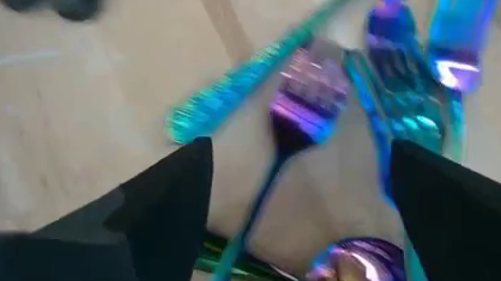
claw tip to the iridescent fork at [300, 103] distance: 0.042 meters.
